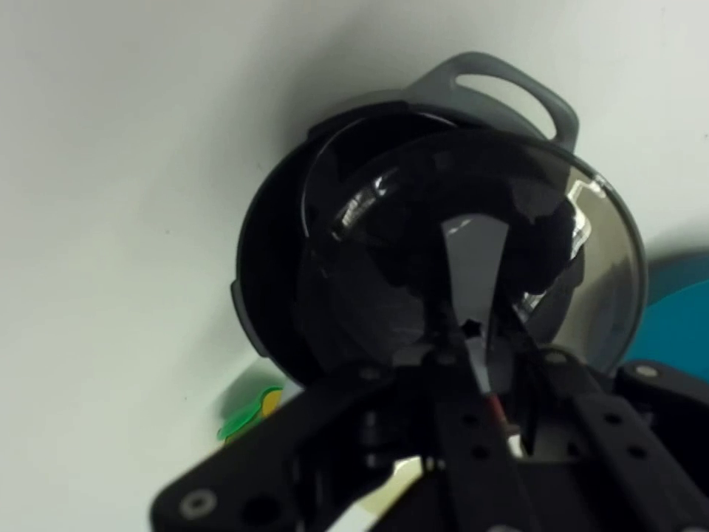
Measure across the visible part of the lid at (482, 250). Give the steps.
Physical size ≈ 10.3 cm
Edge pixels: (306, 250), (642, 250)
Size in pixels = 642 - 306 = 336 px
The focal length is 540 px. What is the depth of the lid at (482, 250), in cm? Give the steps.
Distance = focal length × physical size / size in pixels = 540 × 10.3 / 336 = 16.6 cm
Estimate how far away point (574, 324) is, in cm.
17.4
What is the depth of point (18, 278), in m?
0.287
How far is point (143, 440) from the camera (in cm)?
34.9
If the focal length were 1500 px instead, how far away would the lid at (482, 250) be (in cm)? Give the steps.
Distance = focal length × physical size / size in pixels = 1500 × 10.3 / 336 = 46.0 cm
